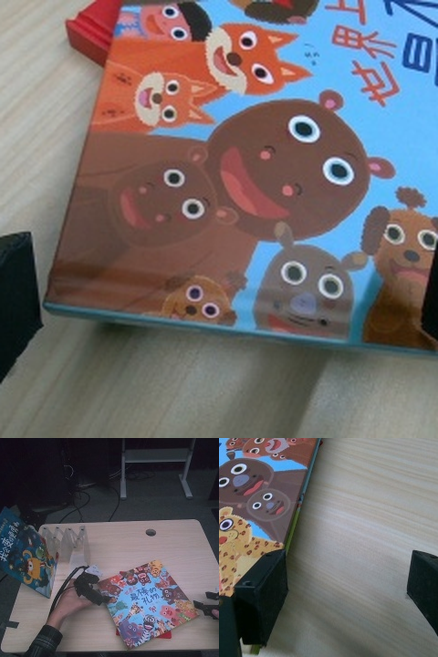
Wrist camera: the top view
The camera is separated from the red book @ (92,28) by 146 mm.
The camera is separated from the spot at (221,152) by 108 mm.
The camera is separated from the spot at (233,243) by 98 mm.
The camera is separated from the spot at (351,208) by 108 mm.
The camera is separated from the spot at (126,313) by 88 mm.
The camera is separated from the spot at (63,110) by 143 mm.
